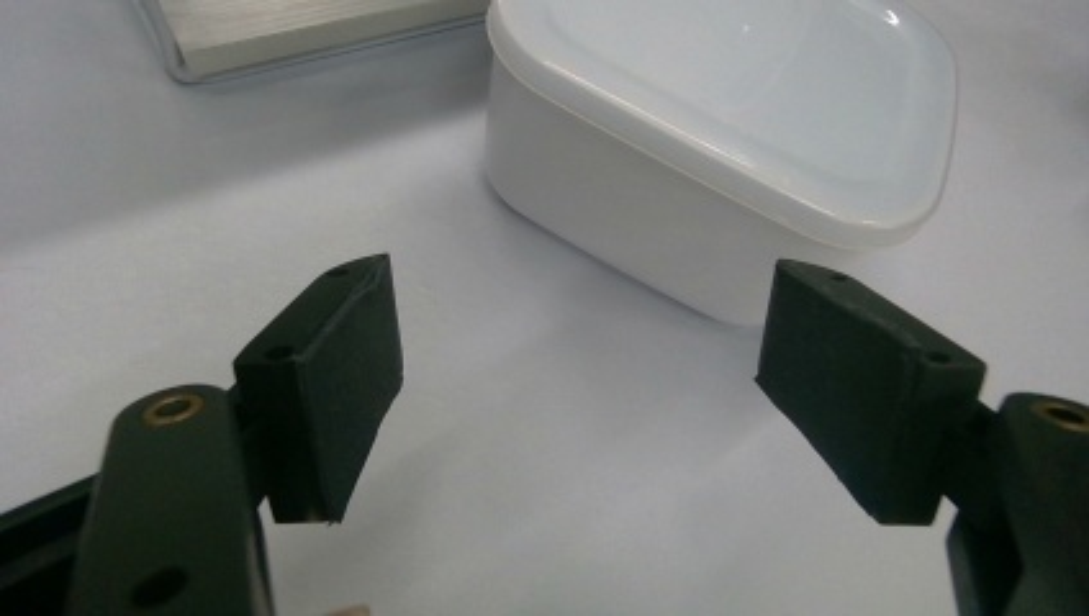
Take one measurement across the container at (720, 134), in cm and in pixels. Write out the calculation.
Real size ≈ 12.7 cm
Opposite edges: (489, 161), (946, 161)
Size in pixels = 946 - 489 = 457 px
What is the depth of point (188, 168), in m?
0.17
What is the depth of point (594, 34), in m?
0.14
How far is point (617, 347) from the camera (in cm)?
17.1
